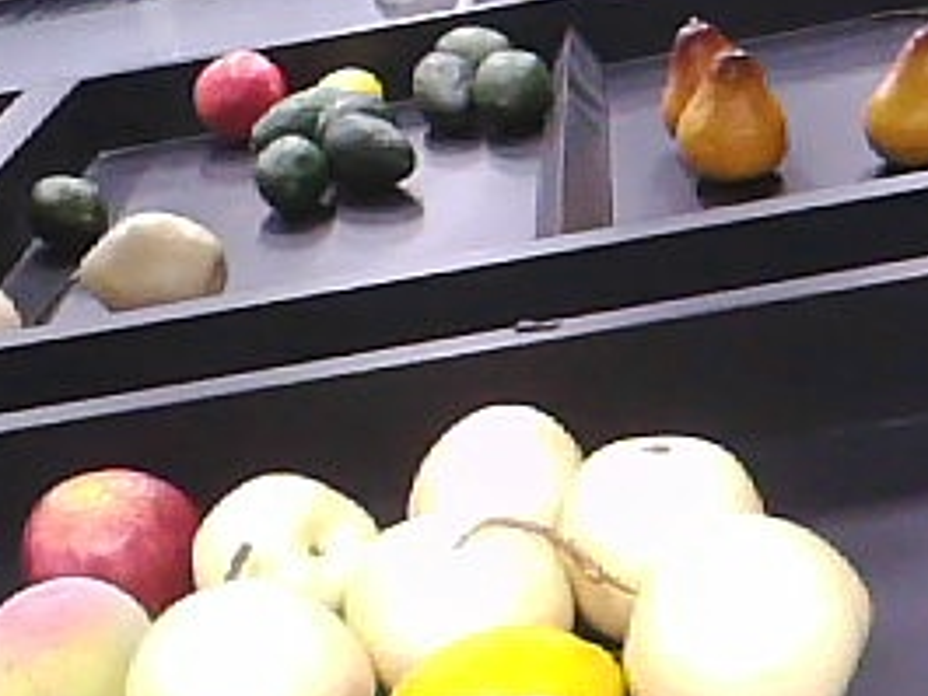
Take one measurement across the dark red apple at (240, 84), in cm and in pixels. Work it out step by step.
Real size: about 7.8 cm
Endpoints: (207, 124), (264, 57)
Apparent size = sqrt((264 - 207)^2 + (124 - 57)^2) = 88 px
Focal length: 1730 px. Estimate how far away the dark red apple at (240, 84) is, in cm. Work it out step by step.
Depth = focal length * real size / apparent size = 1730 * 7.8 / 88 = 153.3 cm
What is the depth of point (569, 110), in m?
1.277
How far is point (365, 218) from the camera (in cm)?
125.6
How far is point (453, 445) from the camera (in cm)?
71.2
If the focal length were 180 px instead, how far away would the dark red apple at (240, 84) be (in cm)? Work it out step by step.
Depth = focal length * real size / apparent size = 180 * 7.8 / 88 = 16.0 cm
